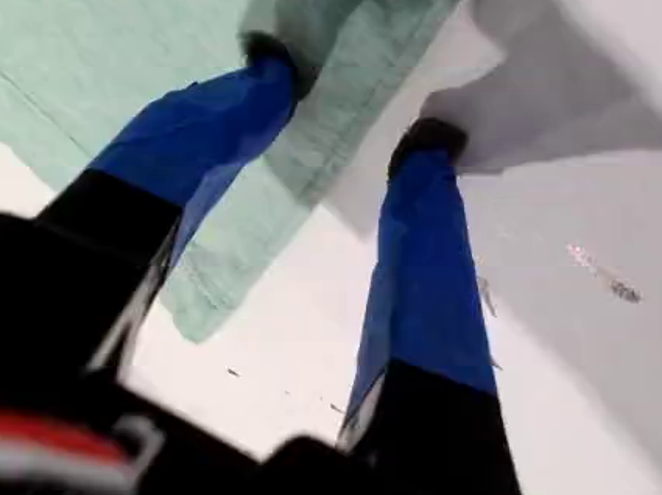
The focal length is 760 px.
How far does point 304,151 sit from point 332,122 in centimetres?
1.4

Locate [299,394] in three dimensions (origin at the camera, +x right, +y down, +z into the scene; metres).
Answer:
(-0.010, 0.048, 0.252)

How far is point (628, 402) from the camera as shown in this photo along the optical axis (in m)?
0.17

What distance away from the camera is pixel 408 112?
6.23 inches

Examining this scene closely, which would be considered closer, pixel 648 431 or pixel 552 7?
pixel 552 7

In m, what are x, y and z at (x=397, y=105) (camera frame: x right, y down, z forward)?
(0.014, -0.030, 0.159)

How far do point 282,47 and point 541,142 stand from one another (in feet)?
0.20

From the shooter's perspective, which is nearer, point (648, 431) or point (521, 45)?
point (521, 45)

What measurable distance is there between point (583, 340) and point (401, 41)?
76mm

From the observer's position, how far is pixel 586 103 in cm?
13.4

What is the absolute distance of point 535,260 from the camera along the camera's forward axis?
0.529 ft

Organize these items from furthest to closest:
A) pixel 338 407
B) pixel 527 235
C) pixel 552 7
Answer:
pixel 338 407 > pixel 527 235 > pixel 552 7

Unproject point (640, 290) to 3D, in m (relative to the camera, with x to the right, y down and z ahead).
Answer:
(0.062, 0.009, 0.149)

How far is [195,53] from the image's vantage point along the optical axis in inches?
7.19

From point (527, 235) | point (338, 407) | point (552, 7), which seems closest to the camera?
point (552, 7)

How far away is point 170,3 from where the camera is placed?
178mm

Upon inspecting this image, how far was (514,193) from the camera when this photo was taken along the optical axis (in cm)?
15.4

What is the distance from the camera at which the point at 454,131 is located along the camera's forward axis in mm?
153

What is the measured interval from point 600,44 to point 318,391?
0.15 meters

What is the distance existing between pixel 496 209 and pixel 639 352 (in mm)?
43

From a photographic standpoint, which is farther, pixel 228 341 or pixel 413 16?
pixel 228 341

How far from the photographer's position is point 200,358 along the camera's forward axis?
0.28 metres
